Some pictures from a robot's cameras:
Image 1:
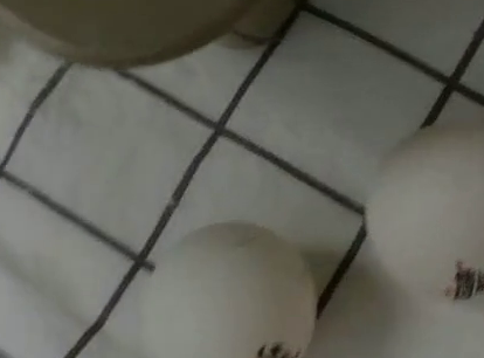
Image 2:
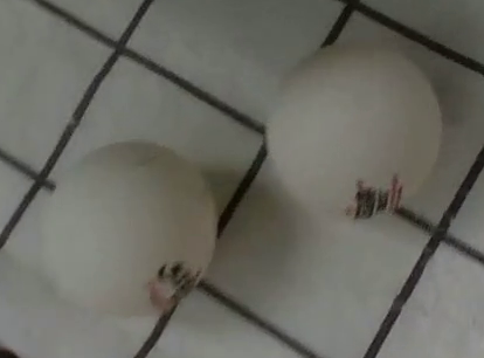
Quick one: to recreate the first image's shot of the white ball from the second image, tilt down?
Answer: no
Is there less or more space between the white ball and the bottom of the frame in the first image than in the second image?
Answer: less
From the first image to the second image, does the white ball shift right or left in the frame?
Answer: left
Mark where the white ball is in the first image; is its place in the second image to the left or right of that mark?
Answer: left
